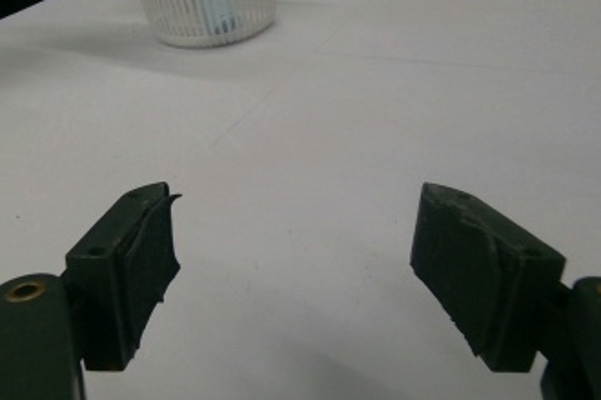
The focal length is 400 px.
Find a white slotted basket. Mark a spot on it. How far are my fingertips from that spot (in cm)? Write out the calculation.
Where the fingertips would meet: at (292, 230), depth ≈ 11.2 cm
White slotted basket: at (204, 13), depth ≈ 32.6 cm
Forward = object depth - fingertip depth = 32.6 - 11.2 = 21.4 cm
Right of the fingertips ≈ -5.5 cm
Down from the fingertips ≈ -16.4 cm
Total distance = √(forward² + right² + down²) = √(21.4² + (-5.5)² + (-16.4)²) = 27.5 cm
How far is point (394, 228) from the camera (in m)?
0.172
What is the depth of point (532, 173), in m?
0.184
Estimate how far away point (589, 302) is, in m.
0.064
